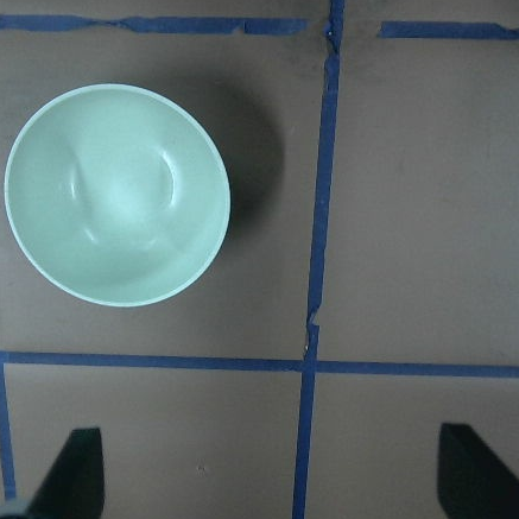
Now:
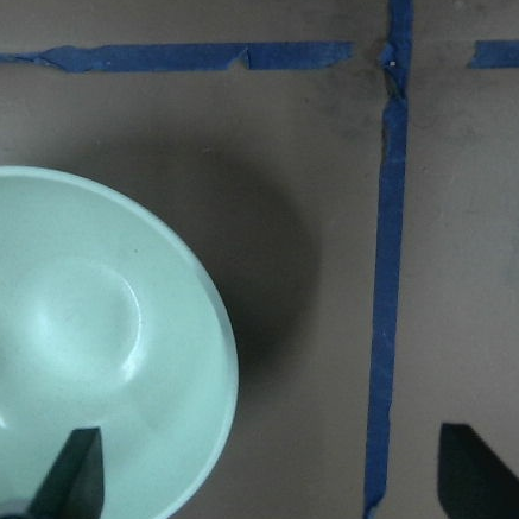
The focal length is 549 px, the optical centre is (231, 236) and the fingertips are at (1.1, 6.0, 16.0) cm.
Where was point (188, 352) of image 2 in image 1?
[202, 203]
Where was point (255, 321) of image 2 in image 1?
[243, 190]
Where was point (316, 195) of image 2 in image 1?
[283, 112]
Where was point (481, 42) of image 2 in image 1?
[385, 22]
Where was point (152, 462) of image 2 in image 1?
[177, 266]
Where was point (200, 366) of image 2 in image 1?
[208, 209]
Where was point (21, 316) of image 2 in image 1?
[102, 181]
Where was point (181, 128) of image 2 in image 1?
[204, 68]
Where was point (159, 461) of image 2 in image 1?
[180, 266]
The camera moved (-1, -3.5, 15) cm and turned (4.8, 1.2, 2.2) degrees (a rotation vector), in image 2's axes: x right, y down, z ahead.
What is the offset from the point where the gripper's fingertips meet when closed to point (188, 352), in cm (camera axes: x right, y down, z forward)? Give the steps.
Same point in image 1: (202, 203)
Lens distortion: small
Corrected for the turn = (202, 203) rotated by (-4.8, -1.2, -2.2) degrees = (190, 250)
Shift in y = 250 − 352 = -102 px
Pixels from centre = 250 − 236 = 14 px
Depth = (focal length × move down − pixels from centre × move ahead) / shift = (549 × (-3.5) − 14 × 15) / (-102) = (-1921.5 − 210) / (-102) = -2131.5 / (-102) = 20.9 cm
Right of the camera = (x − centre x) × depth / focal length = (188 − 231) × 20.9 / 549 = -1.6 cm
Down from the camera = (y − centre y) × depth / focal length = (352 − 236) × 20.9 / 549 = 4.4 cm
Offset = (right, down, depth) − fingertips = (-1.6, 4.4, 20.9) − (1.1, 6.0, 16.0) = (-2.7, -1.6, 4.9) cm
Between the fingers? no
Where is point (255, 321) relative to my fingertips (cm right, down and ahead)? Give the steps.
Same point in image 1: (243, 190)
Lens distortion: small
Corrected for the turn = (243, 190) rotated by (-4.8, -1.2, -2.2) degrees = (231, 236)
Shift in y = 236 − 321 = -85 px
Pixels from centre = 236 − 236 = 0 px
Depth = (focal length × move down − pixels from centre × move ahead) / shift = (549 × (-3.5) − 0 × 15) / (-85) = (-1921.5 − 0) / (-85) = -1921.5 / (-85) = 22.6 cm
Right of the camera = (x − centre x) × depth / focal length = (255 − 231) × 22.6 / 549 = 1.0 cm
Down from the camera = (y − centre y) × depth / focal length = (321 − 236) × 22.6 / 549 = 3.5 cm
Offset = (right, down, depth) − fingertips = (1.0, 3.5, 22.6) − (1.1, 6.0, 16.0) = (-0.1, -2.5, 6.6) cm
Between the fingers? no
